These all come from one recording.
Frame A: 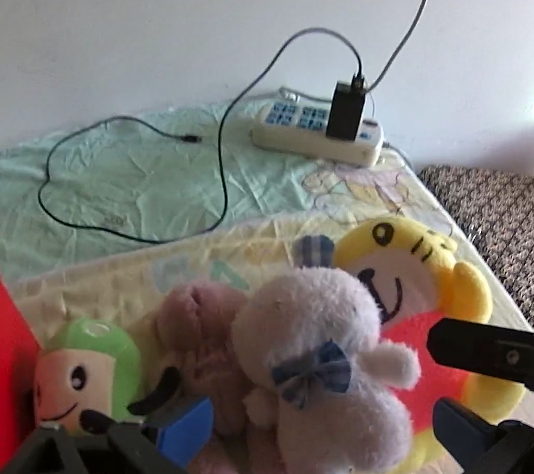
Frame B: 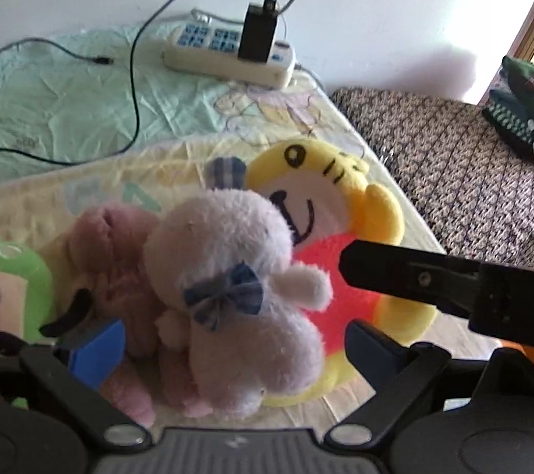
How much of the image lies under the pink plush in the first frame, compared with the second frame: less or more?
less
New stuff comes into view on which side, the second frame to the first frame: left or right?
left
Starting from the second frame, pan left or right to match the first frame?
left
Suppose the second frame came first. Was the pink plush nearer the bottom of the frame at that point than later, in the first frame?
no
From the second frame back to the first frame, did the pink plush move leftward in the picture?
no
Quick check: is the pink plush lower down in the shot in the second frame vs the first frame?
no
